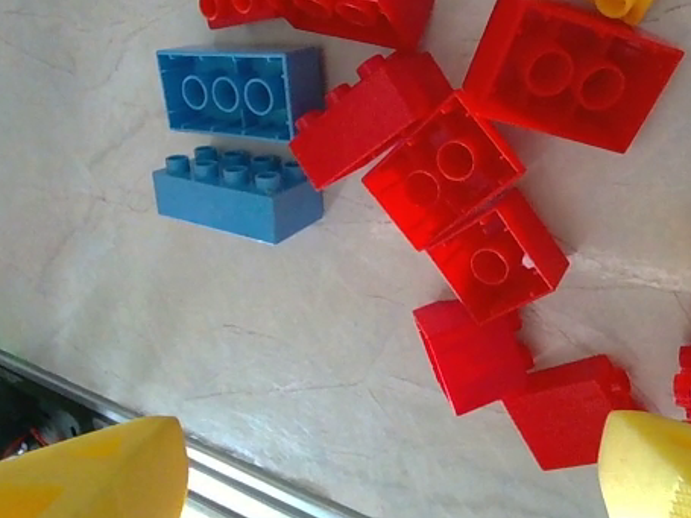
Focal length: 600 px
Prompt: Seen in this image, does the red lego near x=559, y=70 lie right or left of the gripper?
Response: right

Prompt: Advancing 18 cm: do the gripper fingertips pass the red lego near x=559, y=70? Return a boolean.
Response: true

